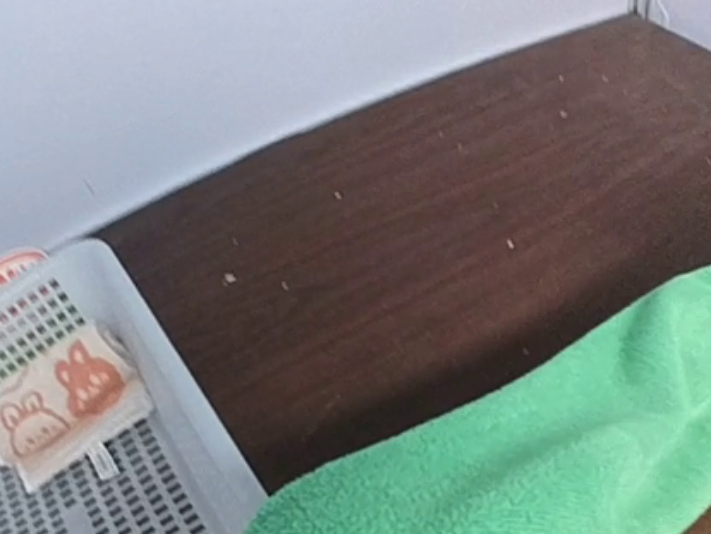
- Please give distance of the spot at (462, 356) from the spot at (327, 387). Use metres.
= 0.104
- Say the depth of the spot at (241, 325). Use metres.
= 0.476
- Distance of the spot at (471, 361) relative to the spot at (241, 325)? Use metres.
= 0.192
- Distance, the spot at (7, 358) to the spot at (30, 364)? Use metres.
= 0.029
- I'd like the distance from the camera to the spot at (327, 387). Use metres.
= 0.422
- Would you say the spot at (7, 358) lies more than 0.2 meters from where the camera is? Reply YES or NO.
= YES
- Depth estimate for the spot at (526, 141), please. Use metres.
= 0.595
